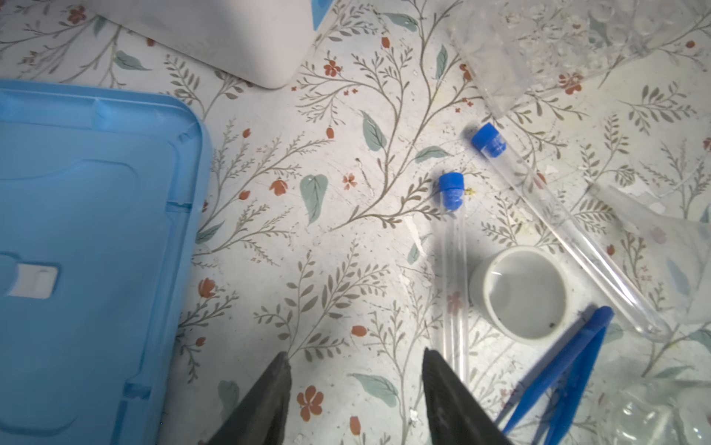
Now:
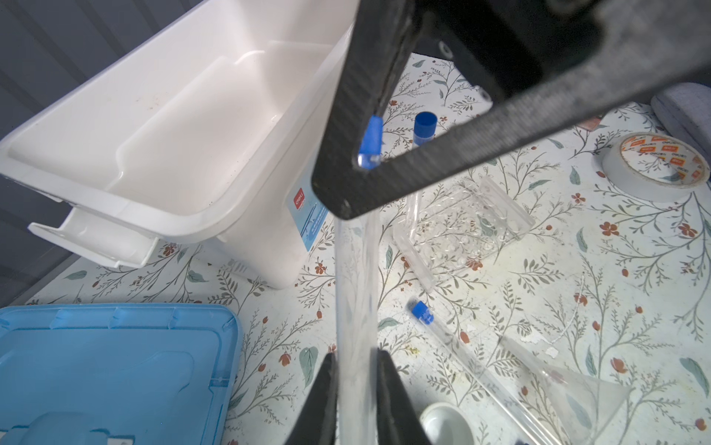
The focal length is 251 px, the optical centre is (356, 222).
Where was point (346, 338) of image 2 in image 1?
moved
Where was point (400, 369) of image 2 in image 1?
[446, 212]
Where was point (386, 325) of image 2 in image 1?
[430, 156]
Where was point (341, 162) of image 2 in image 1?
moved
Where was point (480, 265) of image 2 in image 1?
[578, 87]
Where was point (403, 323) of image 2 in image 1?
[455, 155]
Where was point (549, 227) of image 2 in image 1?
[690, 44]
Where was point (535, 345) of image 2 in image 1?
[636, 197]
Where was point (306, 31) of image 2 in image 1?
out of view
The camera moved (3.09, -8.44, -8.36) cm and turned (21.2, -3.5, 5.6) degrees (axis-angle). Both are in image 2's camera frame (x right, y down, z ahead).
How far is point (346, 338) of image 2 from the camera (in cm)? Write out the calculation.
In image 1: it moved, so can't triangulate
Depth by eye ≈ 8.7 cm
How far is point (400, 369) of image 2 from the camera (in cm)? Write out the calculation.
In image 1: (446, 212)
Lens distortion: small, but non-square pixels can throw off triangulation
Depth by eye ≈ 24.3 cm
